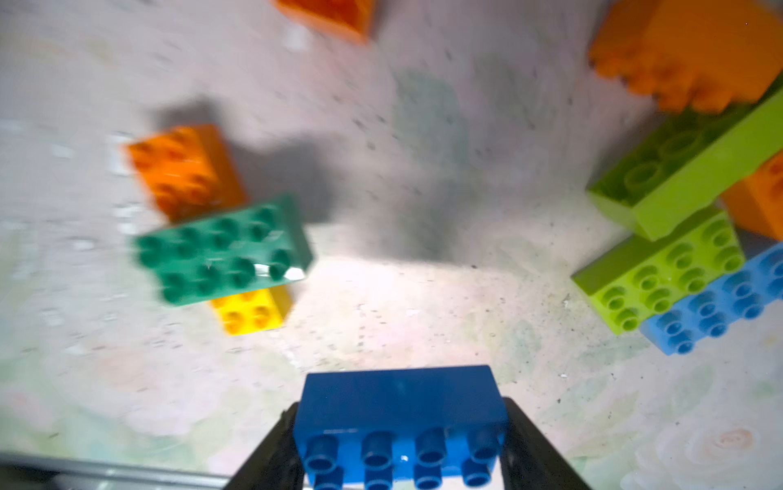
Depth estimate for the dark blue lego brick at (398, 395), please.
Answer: 8.6 cm
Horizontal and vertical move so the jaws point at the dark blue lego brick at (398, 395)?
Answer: 0.0 cm to the right / 1.3 cm up
